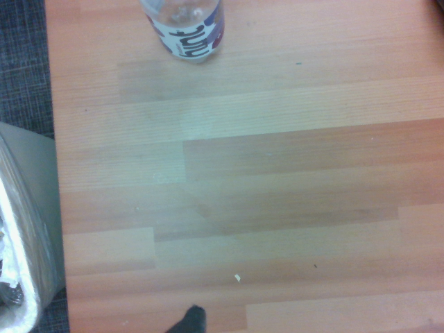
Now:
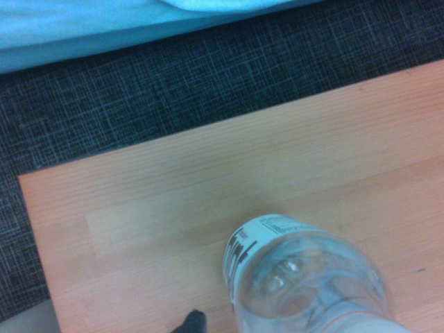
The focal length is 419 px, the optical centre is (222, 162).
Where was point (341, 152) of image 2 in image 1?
out of view
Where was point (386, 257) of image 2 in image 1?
[276, 50]
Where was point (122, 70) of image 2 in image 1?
out of view
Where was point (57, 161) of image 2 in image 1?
hidden
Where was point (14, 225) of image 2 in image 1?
[42, 81]
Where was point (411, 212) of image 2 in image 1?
[301, 23]
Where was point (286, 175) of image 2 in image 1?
out of view
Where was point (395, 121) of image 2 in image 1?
out of view
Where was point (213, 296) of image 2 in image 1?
[152, 51]
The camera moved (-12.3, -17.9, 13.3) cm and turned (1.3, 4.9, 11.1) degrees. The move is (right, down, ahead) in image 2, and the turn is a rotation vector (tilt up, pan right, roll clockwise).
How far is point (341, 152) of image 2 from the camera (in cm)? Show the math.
Match in image 1: out of view, so can't triangulate
Estimated depth: about 30.9 cm
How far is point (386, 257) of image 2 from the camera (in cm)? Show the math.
Match in image 1: (276, 50)
Lens distortion: small
With the camera's turn undone = (276, 50) rotated by (-1.3, -4.9, -11.1) degrees = (219, 56)
Disparity in y = 56 - 257 = -201 px
Pixels from centre = 56 - 162 = -106 px
Depth = (focal length * move down - pixels from centre * move ahead) / disparity = (419 * (-17.9) - (-106) * 13.3) / (-201) = (-7500.1 - (-1409.8)) / (-201) = -6090.3 / (-201) = 30.3 cm
